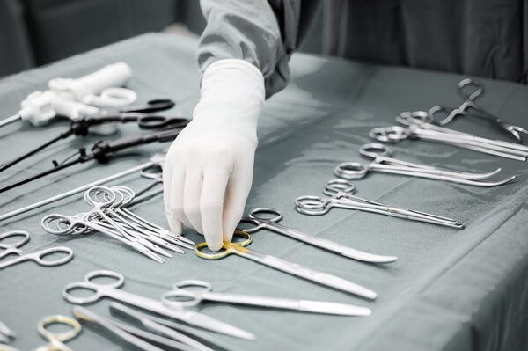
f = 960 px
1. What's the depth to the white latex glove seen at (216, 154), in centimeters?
Roughly 95.3 centimeters.
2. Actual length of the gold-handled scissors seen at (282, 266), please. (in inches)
Roughly 6.7 inches.
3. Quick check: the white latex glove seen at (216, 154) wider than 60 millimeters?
Yes.
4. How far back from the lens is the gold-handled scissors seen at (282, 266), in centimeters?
Roughly 90.0 centimeters.
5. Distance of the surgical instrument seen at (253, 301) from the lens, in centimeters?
Roughly 84.7 centimeters.
